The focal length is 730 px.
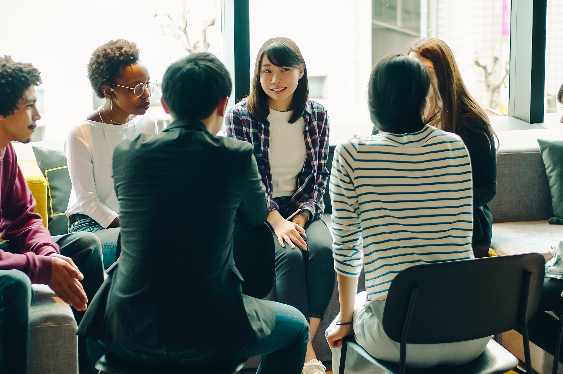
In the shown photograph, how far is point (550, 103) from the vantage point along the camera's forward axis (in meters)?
4.34

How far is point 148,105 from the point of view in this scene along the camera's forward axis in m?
2.78

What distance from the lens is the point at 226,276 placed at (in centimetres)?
169

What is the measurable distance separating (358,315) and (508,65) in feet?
9.21

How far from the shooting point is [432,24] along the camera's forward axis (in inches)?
172

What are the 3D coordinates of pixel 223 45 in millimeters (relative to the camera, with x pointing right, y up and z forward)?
(-304, 742, 3835)

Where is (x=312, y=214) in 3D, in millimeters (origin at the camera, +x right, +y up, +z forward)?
(119, -105, 2849)

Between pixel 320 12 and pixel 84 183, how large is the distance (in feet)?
6.69

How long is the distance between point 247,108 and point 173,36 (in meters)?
1.32

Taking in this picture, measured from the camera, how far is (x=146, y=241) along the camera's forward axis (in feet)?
5.33

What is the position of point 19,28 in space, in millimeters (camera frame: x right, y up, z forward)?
(-1342, 813, 3748)

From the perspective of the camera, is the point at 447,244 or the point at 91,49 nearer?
the point at 447,244

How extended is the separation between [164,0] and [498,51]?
6.45ft

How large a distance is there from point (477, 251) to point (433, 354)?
39.8 inches

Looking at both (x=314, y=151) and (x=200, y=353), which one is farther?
(x=314, y=151)

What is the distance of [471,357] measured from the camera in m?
1.88

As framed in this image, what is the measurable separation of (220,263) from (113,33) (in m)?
2.58

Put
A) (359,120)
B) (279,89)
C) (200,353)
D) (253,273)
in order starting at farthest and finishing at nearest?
(359,120)
(279,89)
(253,273)
(200,353)

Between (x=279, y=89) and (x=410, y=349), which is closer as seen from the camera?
(x=410, y=349)

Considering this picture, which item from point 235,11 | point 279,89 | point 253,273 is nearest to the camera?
point 253,273

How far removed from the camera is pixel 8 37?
12.2ft

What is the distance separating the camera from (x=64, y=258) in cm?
229

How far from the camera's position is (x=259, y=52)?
109 inches
